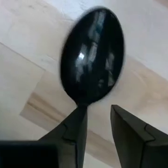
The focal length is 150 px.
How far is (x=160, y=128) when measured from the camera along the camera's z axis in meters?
0.13

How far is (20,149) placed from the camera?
3.4 centimetres

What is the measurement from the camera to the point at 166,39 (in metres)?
0.12

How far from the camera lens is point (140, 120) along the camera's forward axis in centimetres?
7.8

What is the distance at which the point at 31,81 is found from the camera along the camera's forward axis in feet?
0.40

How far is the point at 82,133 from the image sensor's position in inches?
3.03

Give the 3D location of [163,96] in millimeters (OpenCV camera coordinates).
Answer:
(64, 10, 121)

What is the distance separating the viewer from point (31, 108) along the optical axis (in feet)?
0.41

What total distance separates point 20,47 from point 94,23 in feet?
0.20

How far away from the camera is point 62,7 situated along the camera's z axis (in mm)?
112

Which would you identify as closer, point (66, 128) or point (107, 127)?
point (66, 128)

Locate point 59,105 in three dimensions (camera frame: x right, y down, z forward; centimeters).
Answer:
(-2.0, 1.7, 12.3)

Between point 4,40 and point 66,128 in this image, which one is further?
point 4,40

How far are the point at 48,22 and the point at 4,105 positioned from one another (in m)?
0.07

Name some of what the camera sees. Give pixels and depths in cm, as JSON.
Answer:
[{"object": "black spoon", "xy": [92, 55], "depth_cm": 10.2}]

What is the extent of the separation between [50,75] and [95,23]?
5.1cm

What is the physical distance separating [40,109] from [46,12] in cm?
7.6

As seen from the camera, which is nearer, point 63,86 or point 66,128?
point 66,128
